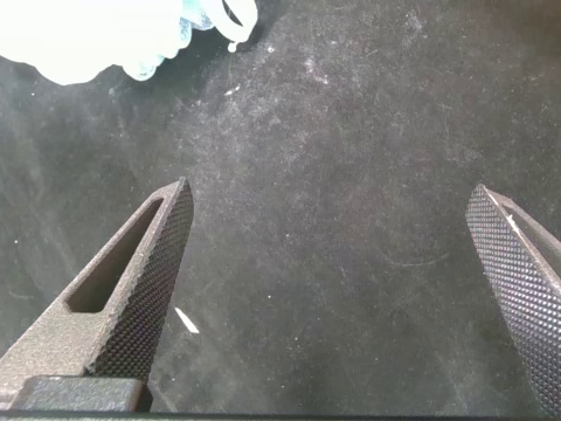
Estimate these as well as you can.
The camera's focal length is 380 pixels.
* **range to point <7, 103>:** 0.33 m.
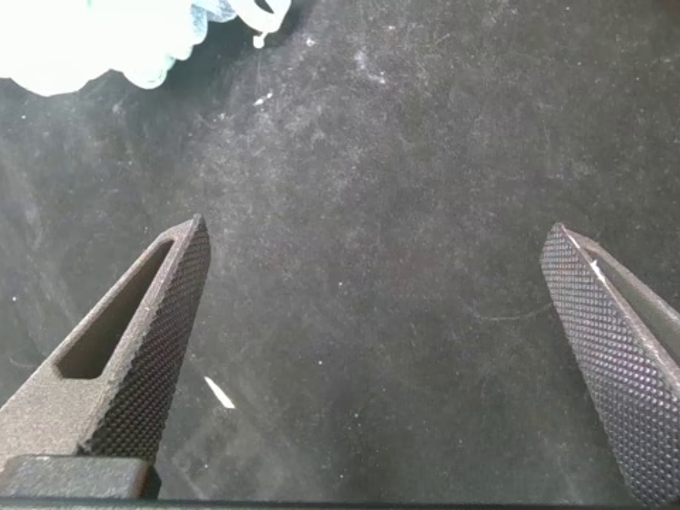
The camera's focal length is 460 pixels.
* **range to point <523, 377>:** 0.17 m.
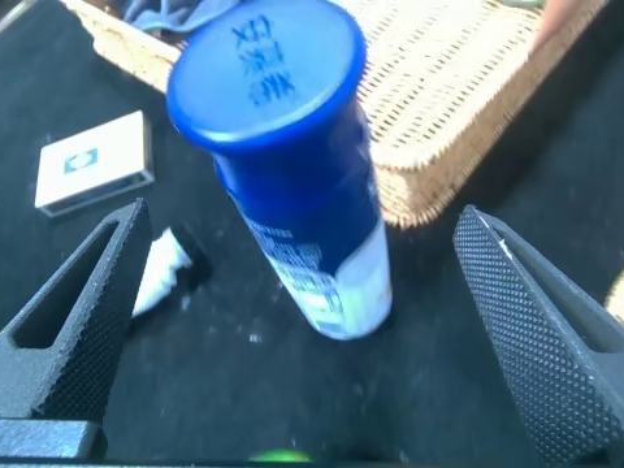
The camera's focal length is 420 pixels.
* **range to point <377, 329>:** 0.23 m.
